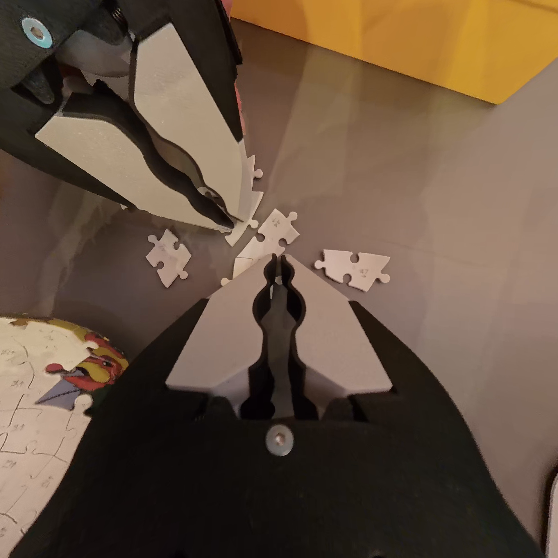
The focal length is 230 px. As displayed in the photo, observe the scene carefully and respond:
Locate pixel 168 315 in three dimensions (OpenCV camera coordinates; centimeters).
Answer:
(-7.7, 2.5, 16.4)

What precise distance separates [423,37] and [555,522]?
10.59 inches

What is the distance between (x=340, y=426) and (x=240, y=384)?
0.029 metres

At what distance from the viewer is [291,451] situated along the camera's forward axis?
0.158ft

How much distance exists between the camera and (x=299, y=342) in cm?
7.7

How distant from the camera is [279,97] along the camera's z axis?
16.2 centimetres

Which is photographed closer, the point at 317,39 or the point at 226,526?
the point at 226,526

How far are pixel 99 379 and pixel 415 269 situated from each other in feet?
0.571

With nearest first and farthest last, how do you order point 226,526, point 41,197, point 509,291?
point 226,526 < point 509,291 < point 41,197

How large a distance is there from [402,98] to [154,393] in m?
0.206

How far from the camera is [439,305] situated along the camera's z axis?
142 millimetres

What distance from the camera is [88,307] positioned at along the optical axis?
0.171 meters

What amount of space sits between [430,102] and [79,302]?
0.911 ft

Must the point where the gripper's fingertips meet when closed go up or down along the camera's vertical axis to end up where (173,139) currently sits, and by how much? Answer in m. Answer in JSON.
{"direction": "up", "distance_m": 0.043}

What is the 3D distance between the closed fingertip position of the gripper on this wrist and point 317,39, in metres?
0.147

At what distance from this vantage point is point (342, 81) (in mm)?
157

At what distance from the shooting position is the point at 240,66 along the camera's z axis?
0.167m

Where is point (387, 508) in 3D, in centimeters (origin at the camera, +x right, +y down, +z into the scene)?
(1.9, 4.0, 4.1)

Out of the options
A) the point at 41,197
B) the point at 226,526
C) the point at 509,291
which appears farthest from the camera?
the point at 41,197

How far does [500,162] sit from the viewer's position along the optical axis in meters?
0.142

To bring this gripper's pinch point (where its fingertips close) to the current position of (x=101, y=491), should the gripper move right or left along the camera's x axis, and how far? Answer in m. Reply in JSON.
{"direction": "left", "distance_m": 0.033}

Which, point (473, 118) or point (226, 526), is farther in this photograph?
point (473, 118)

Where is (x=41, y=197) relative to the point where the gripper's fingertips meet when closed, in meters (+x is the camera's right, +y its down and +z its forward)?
(-0.186, -0.049, 0.029)

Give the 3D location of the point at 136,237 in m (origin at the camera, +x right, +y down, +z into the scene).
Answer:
(-0.103, -0.030, 0.170)

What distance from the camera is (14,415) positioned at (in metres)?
0.149

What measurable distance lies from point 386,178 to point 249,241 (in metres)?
0.098
